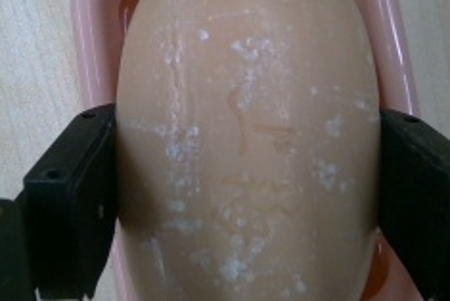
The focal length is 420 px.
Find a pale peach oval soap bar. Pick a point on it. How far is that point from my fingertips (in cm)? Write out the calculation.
Where the fingertips would meet: at (235, 125), depth ≈ 11.2 cm
Pale peach oval soap bar: at (246, 148), depth ≈ 6.9 cm
Forward = object depth − fingertip depth = 6.9 − 11.2 = -4.3 cm
Right of the fingertips ≈ -0.2 cm
Down from the fingertips ≈ 0.1 cm
Total distance = √(forward² + right² + down²) = √((-4.3)² + (-0.2)² + 0.1²) = 4.3 cm
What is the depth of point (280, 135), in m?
0.069
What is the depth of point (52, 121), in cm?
14.0
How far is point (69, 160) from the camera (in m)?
0.069
